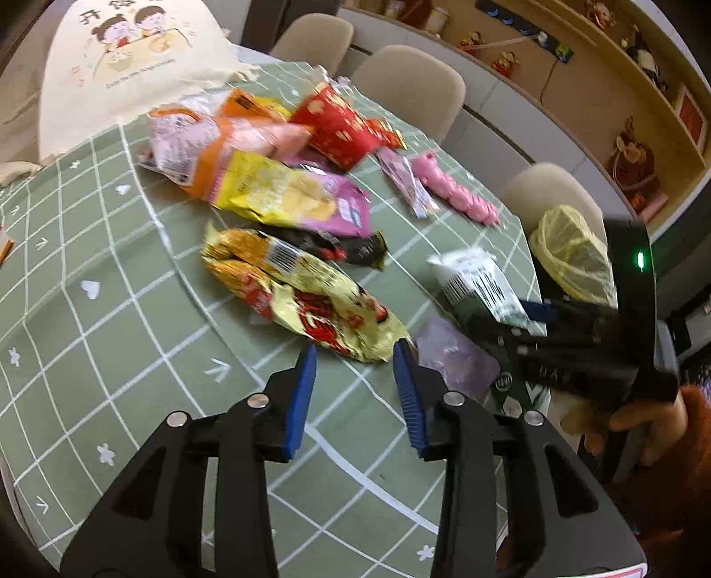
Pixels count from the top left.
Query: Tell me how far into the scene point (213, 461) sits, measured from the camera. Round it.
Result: approximately 4 inches
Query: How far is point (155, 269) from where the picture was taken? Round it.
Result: approximately 6 inches
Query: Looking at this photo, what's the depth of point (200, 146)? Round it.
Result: approximately 7 inches
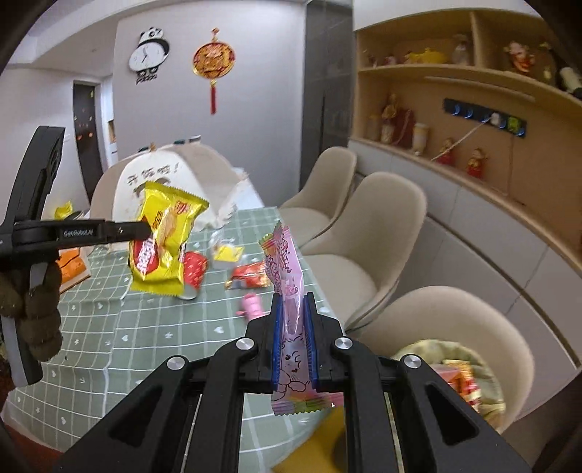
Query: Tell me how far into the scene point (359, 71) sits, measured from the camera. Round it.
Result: approximately 40 inches
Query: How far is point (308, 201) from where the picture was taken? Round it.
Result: approximately 60 inches
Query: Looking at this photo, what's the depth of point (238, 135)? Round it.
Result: approximately 73 inches
